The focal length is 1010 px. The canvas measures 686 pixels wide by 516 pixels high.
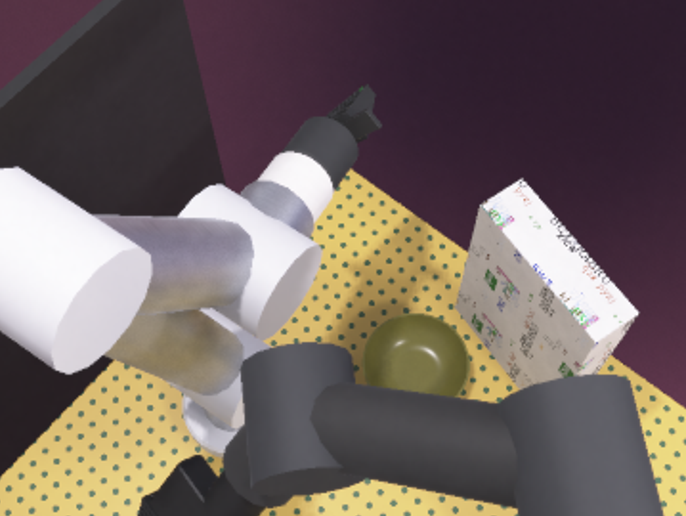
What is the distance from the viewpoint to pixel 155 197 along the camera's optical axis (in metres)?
1.714

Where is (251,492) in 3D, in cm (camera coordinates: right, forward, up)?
(-7.1, 77.2, -18.1)

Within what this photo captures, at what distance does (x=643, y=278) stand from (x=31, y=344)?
1719mm

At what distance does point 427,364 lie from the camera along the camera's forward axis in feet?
4.293

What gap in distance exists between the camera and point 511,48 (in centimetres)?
240.4

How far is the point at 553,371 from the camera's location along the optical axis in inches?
45.72

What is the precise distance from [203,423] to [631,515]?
2.426 ft

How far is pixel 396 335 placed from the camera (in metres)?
1.314

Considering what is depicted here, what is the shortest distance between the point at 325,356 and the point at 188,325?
0.179 m

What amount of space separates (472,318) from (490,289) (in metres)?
0.116

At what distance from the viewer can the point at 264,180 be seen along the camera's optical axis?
0.924m

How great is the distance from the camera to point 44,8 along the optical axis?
97.20 inches

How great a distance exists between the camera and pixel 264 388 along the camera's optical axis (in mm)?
742

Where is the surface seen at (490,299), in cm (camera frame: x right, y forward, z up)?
(17.6, 121.3, -4.9)
